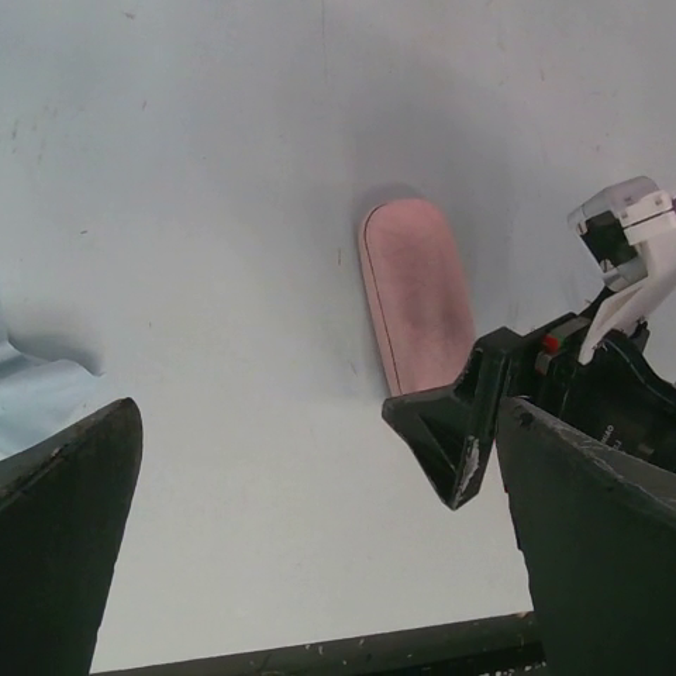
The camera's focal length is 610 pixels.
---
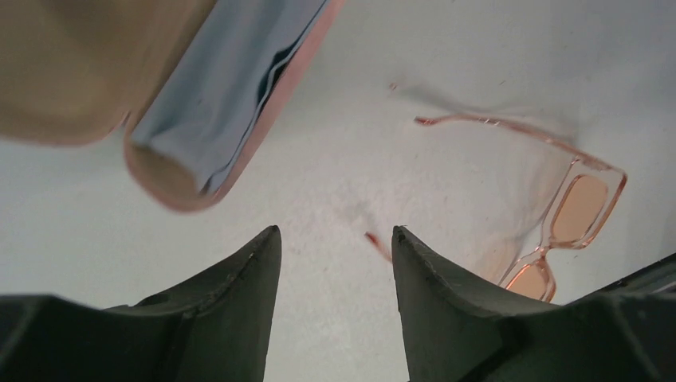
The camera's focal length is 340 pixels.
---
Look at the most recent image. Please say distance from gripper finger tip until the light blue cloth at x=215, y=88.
9.0 centimetres
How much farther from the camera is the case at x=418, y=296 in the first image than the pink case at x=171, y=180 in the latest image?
24.9 centimetres
